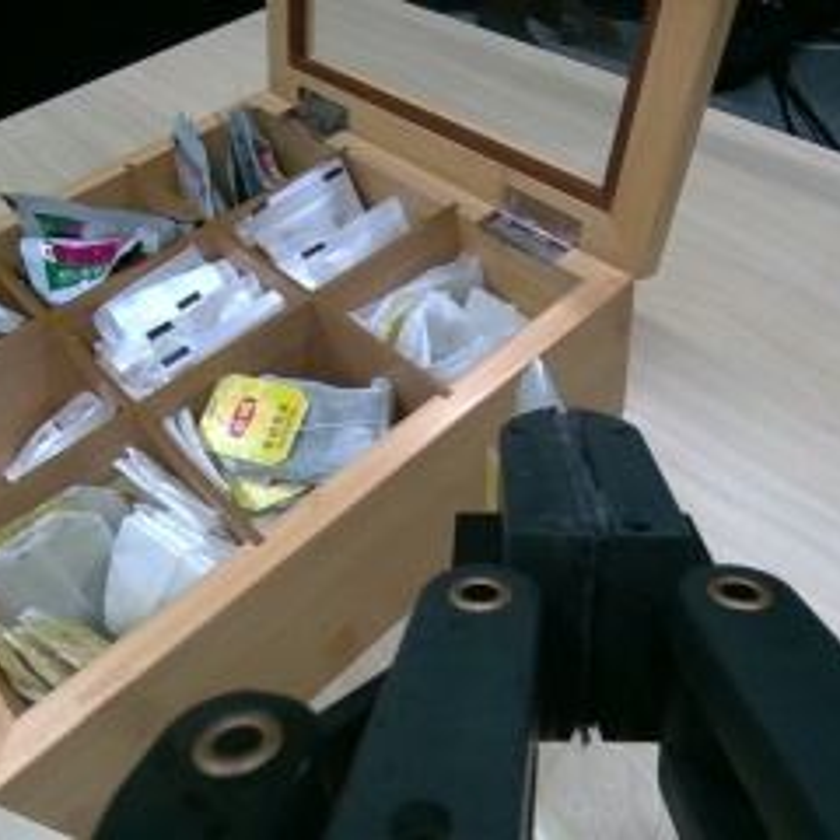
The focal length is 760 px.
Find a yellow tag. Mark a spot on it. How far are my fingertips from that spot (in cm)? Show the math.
Where the fingertips would meet: at (555, 463), depth ≈ 11.2 cm
Yellow tag: at (257, 411), depth ≈ 24.9 cm
Ahead = object depth − fingertip depth = 24.9 − 11.2 = 13.7 cm
Right of the fingertips ≈ -8.7 cm
Down from the fingertips ≈ -0.9 cm
Total distance = √(ahead² + right² + down²) = √(13.7² + (-8.7)² + (-0.9)²) = 16.3 cm
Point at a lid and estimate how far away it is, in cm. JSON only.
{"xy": [554, 131], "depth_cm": 27.9}
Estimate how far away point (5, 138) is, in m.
0.52
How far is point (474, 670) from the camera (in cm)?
6.1
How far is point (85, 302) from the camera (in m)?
0.28
